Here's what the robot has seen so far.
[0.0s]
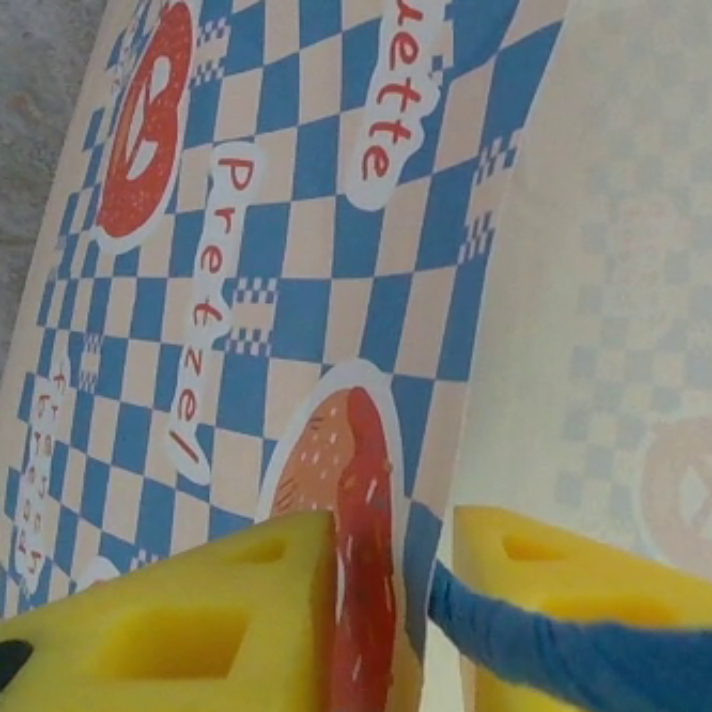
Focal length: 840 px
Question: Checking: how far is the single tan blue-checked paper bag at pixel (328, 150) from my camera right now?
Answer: ~0.12 meters

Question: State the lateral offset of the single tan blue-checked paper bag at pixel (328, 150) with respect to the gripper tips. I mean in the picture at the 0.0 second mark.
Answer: left by 0.01 meters

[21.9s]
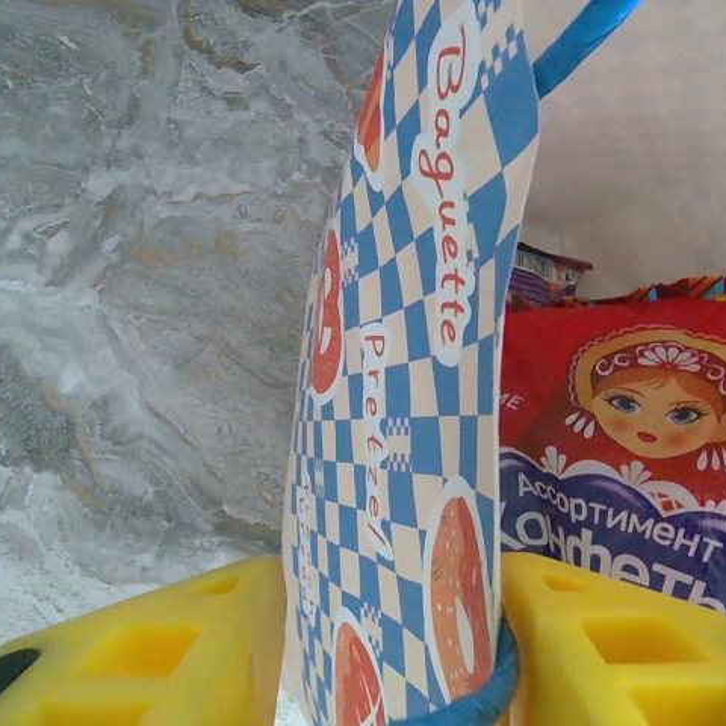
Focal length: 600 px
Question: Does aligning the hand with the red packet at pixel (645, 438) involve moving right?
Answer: yes

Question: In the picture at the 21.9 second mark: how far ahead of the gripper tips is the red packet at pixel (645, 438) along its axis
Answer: ~0.11 meters

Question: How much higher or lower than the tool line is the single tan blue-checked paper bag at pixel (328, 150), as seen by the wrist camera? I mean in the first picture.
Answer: up by 0.03 meters

